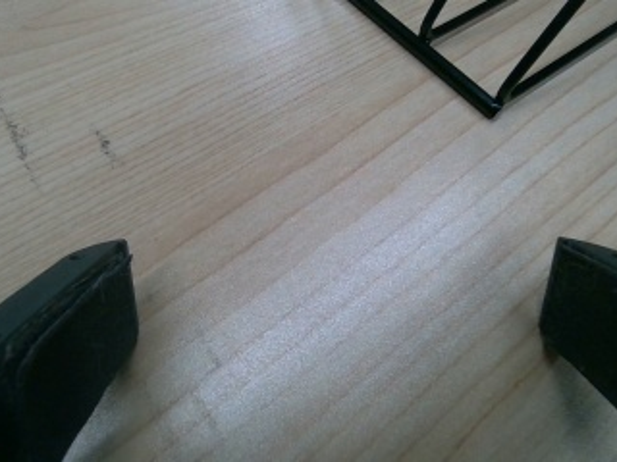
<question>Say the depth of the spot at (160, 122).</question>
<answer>roughly 0.123 meters</answer>
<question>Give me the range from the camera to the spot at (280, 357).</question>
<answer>roughly 0.096 meters</answer>
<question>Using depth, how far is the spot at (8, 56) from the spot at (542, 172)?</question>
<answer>roughly 0.170 meters</answer>
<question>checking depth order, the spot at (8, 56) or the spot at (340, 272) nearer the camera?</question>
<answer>the spot at (340, 272)</answer>
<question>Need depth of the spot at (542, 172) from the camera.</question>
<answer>roughly 0.118 meters</answer>
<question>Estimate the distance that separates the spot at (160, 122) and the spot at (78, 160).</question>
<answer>roughly 0.026 meters</answer>
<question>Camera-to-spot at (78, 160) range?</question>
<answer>roughly 0.117 meters</answer>
